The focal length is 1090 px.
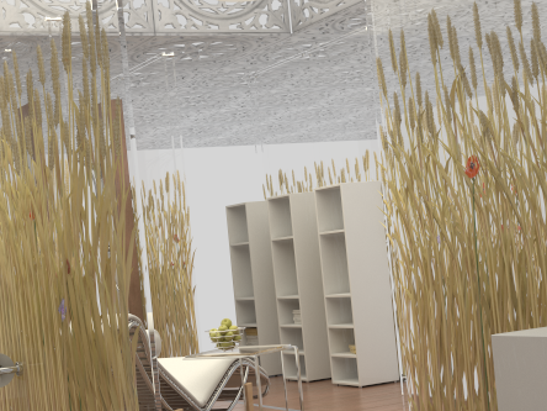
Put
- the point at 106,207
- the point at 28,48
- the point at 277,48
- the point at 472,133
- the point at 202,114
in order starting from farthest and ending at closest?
the point at 202,114 → the point at 277,48 → the point at 472,133 → the point at 28,48 → the point at 106,207

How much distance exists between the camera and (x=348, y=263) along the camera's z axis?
7.91m

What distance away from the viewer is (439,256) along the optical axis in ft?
12.0

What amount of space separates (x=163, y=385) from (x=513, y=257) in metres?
2.15

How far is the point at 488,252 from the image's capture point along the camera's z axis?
11.3 feet

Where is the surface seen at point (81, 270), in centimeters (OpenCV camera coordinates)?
(-53, 18, 301)

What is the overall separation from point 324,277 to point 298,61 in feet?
6.14

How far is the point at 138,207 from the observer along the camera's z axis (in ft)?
9.29

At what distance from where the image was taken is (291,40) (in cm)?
933

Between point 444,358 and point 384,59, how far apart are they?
1036mm

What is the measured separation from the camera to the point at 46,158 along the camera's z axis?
3204 millimetres

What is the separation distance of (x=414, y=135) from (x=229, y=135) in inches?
471

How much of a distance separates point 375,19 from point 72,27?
130cm

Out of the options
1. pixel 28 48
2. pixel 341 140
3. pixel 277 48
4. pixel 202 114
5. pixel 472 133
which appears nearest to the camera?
pixel 28 48

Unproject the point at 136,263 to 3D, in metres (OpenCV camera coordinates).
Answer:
(-0.36, 0.15, 2.85)

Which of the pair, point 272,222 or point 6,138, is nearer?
point 6,138

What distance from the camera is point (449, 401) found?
365cm

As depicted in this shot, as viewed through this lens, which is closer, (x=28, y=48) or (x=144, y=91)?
(x=28, y=48)

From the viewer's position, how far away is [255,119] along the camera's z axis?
9.62m

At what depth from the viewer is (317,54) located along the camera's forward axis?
874 centimetres

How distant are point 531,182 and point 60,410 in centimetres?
155

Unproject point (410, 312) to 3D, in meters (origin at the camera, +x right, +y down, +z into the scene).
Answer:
(0.47, 0.37, 3.80)
